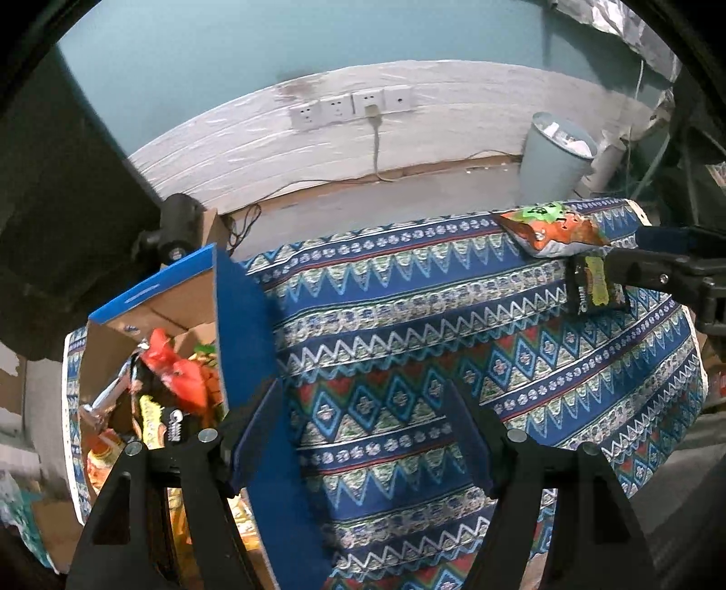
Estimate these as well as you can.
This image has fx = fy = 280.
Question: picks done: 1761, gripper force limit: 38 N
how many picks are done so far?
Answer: 1761 picks

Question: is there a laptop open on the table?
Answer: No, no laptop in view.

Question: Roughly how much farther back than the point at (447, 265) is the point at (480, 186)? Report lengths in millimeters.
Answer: The point at (480, 186) is 526mm farther back.

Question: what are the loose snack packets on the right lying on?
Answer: They're on a blue patterned cloth with zigzag and diamond bands.

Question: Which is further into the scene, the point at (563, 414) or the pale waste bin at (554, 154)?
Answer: The pale waste bin at (554, 154), it's more distant.

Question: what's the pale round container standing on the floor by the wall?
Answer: It looks like a waste bin with something white inside.

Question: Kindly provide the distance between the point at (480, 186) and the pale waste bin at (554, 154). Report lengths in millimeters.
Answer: It's about 301mm.

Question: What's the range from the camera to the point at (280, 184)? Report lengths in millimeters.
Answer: Estimated at 811mm.

